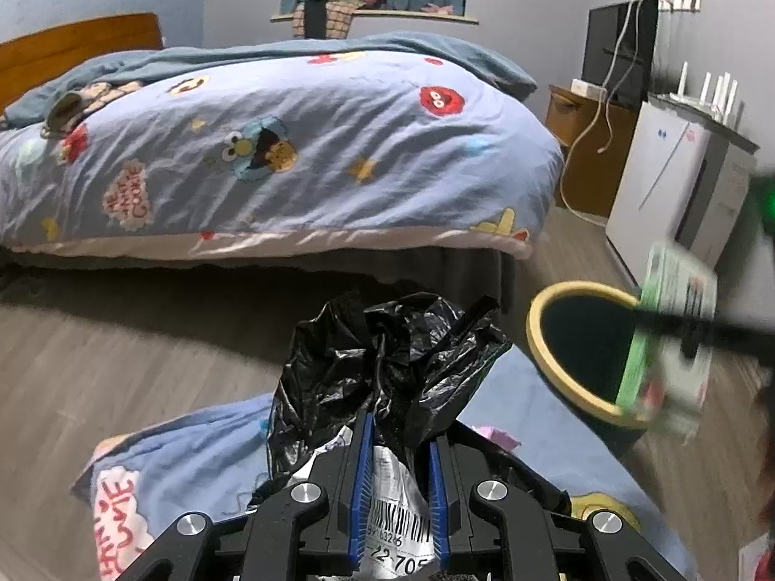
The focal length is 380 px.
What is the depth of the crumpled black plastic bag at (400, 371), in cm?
14.0
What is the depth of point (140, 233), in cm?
62.0
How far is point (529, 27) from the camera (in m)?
2.11
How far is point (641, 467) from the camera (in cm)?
54.8
